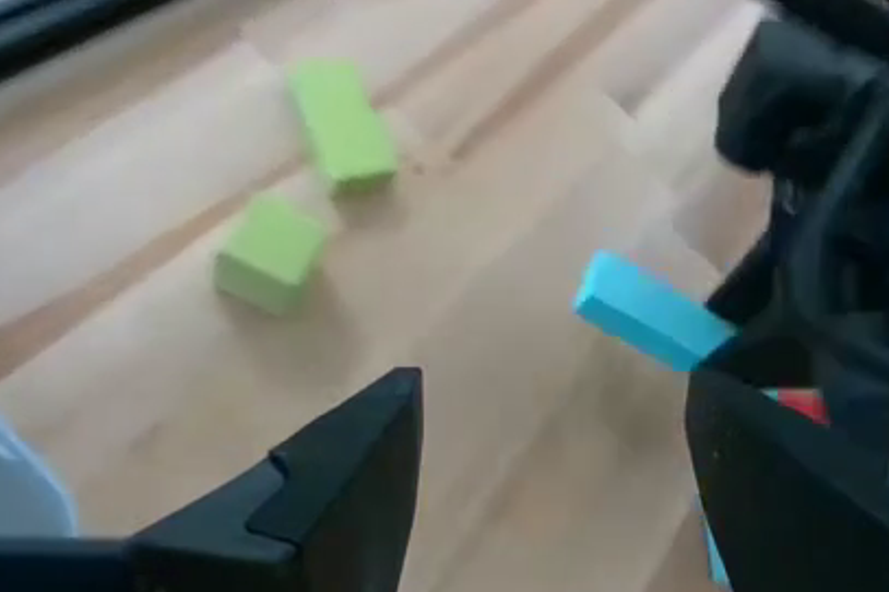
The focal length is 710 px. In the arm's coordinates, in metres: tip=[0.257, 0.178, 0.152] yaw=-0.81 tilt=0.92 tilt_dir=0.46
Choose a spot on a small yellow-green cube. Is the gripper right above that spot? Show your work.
Small yellow-green cube: pixel (267, 256)
Going straight down, the gripper lands at: (361, 556)
Gap right in the image ≈ -0.048 m
Gap up in the image ≈ 0.093 m
Image right, in the arm's axes = (cos(yaw), sin(yaw)) = (cos(-0.81), sin(-0.81)) = (0.689, -0.724)
Image up, in the arm's axes = (-sin(yaw), cos(yaw)) = (0.724, 0.689)
Move = gap right * image right + gap up * image up = -0.048 * (0.689, -0.724) + 0.093 * (0.724, 0.689) = (0.034, 0.099) m
New position = tip + move = (0.257, 0.178) + (0.034, 0.099) = (0.291, 0.277) m
Distance to move = sqrt(0.034^2 + 0.099^2) = 0.105 m
Lined up (within 0.02 m)? 0.105 >= 0.02, so no
